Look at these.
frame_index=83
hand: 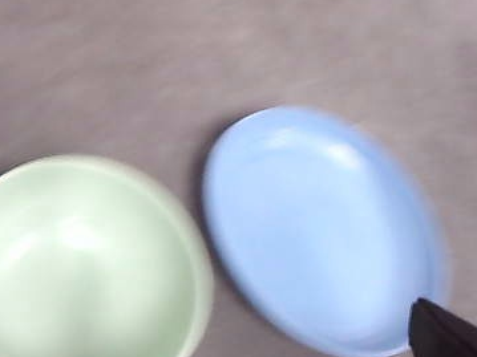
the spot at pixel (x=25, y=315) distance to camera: 13.1in.
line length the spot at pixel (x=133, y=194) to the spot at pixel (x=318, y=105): 9.7in.
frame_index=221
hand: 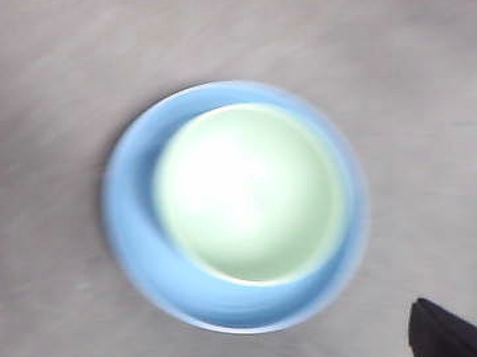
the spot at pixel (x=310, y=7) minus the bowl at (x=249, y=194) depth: 3.4in.
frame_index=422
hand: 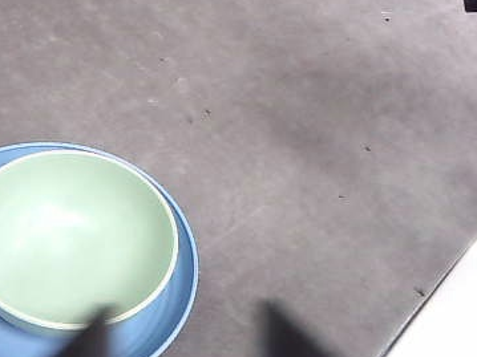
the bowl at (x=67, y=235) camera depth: 17.1in.
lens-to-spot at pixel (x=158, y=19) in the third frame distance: 25.9in.
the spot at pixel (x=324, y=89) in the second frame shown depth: 21.6in.
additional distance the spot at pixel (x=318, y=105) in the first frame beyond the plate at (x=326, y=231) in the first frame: 3.2in.
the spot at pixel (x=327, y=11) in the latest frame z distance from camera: 30.4in.
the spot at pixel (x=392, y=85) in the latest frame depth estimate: 27.6in.
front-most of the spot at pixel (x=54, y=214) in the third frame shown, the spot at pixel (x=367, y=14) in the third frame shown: The spot at pixel (x=54, y=214) in the third frame shown.
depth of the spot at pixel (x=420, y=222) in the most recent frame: 22.3in.
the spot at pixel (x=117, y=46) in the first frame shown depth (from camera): 18.7in.
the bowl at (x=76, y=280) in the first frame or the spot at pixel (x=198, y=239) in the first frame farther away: The spot at pixel (x=198, y=239) in the first frame.
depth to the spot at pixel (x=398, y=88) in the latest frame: 27.6in.
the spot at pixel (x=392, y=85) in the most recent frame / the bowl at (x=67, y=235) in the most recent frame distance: 16.8in.
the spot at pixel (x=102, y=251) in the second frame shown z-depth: 17.8in.
